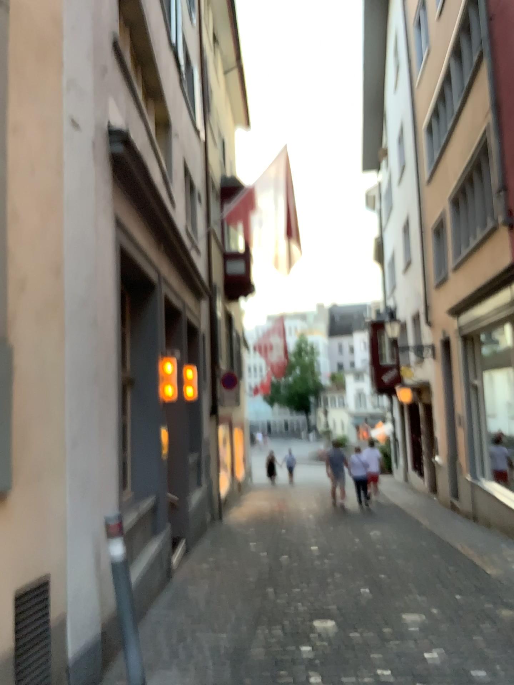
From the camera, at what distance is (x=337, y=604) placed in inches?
179

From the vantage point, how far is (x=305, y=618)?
437 cm

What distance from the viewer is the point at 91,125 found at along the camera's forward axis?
3922 mm

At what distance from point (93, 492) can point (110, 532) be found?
0.31 metres

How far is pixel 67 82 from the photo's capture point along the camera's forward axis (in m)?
3.53

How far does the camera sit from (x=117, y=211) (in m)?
4.78

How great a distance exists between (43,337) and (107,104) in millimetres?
2171

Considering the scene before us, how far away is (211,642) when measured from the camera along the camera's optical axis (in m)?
4.11

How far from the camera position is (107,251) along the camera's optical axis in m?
4.34

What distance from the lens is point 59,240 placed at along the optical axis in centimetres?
334

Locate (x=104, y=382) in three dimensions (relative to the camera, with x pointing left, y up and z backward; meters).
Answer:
(1.09, -0.34, -4.17)

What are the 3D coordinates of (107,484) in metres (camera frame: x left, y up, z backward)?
(1.05, -1.06, -4.09)

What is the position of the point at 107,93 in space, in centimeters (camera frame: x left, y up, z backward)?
(113, 183, -438)

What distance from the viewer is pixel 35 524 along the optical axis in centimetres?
299

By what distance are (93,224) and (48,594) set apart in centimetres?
233

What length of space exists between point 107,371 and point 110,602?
1.55 metres

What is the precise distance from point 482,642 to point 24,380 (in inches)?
132
